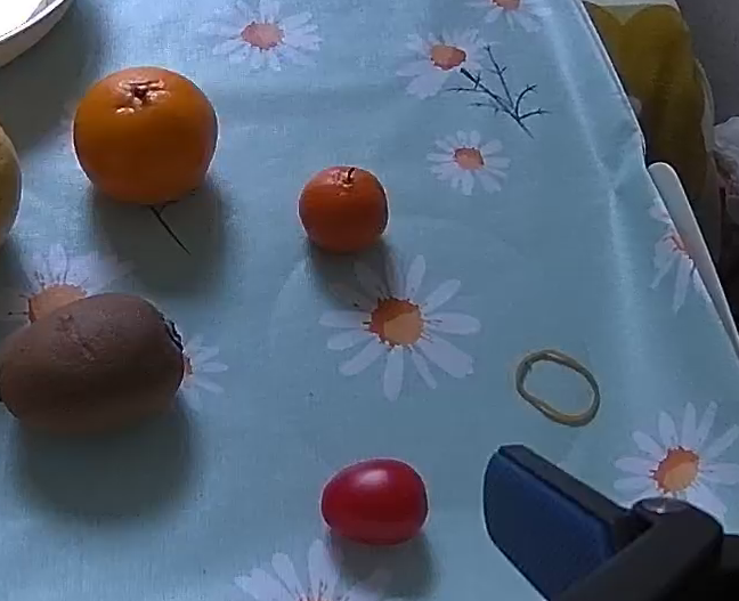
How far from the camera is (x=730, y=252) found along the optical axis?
87.2 centimetres

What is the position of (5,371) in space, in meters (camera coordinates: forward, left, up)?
(0.272, 0.124, -0.025)

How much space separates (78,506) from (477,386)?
0.515 feet

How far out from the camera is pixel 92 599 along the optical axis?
0.258m

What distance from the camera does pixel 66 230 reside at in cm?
33.7

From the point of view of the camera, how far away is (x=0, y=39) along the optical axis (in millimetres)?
344

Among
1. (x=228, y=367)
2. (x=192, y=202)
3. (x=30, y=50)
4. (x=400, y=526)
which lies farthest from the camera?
(x=30, y=50)

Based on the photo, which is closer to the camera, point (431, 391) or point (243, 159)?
point (431, 391)

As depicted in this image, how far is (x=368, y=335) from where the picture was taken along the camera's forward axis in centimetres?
33.6

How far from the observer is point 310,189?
1.127ft

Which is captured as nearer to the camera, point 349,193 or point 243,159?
point 349,193

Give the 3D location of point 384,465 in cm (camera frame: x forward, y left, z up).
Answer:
(28.4, -0.6, -5.5)

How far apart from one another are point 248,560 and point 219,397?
2.52 inches

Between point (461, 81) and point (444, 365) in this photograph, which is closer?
point (444, 365)

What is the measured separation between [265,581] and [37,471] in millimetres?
89

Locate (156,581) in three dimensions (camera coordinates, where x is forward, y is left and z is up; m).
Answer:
(0.266, 0.068, -0.094)

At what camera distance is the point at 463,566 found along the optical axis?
289mm

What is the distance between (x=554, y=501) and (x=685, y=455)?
8.51 inches

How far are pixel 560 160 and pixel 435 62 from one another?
8.6 centimetres

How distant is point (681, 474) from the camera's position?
306 millimetres

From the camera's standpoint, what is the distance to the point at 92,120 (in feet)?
1.056

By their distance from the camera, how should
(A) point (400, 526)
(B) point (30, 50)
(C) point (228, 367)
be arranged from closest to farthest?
(A) point (400, 526)
(C) point (228, 367)
(B) point (30, 50)

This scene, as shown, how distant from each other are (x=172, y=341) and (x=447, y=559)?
12.4 cm
